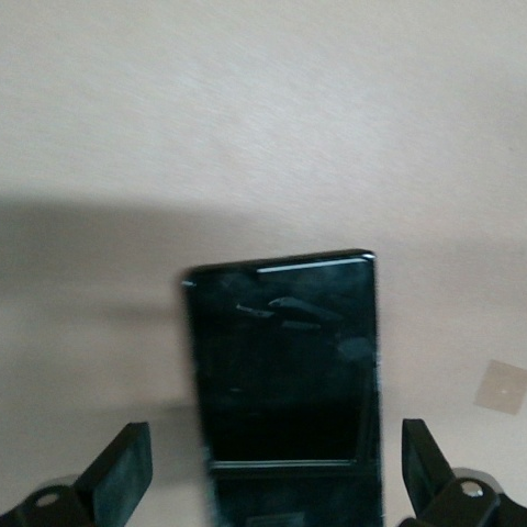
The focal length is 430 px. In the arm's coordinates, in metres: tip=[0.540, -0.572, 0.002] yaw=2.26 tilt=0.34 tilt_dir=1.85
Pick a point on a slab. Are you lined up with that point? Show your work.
Slab: at (281, 363)
Where the gripper would land: (277, 427)
Error right in the image ≈ 0.003 m
Error up in the image ≈ 0.025 m
Image right, in the arm's axes = (cos(yaw), sin(yaw)) = (cos(2.26), sin(2.26)) = (-0.636, 0.772)
Image up, in the arm's axes = (-sin(yaw), cos(yaw)) = (-0.772, -0.636)
Move = error right · image right + error up · image up = 0.003 · (-0.636, 0.772) + 0.025 · (-0.772, -0.636) = (-0.021, -0.014) m
Goal = tip + move = (0.540, -0.572) + (-0.021, -0.014) = (0.519, -0.586) m
Length of the move = √((-0.021)² + (-0.014)²) = 0.025 m
Lined up (within 0.02 m)? 0.025 ≥ 0.02, so no
